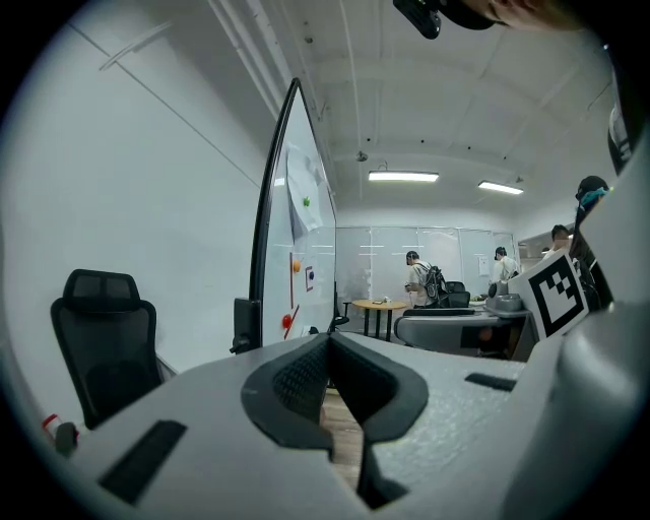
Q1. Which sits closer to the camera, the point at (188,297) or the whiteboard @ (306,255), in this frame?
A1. The whiteboard @ (306,255)

